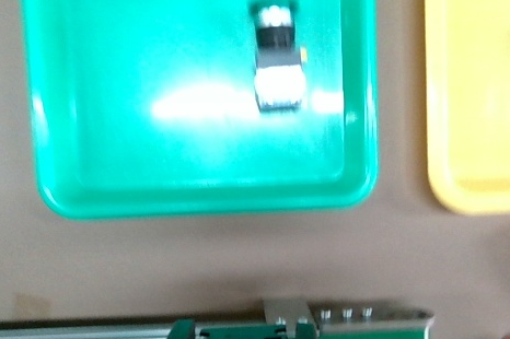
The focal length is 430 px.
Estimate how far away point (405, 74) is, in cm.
33.7
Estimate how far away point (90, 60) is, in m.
0.324
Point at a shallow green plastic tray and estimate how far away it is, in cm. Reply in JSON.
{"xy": [149, 127], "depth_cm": 33.1}
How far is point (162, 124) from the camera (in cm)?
33.2
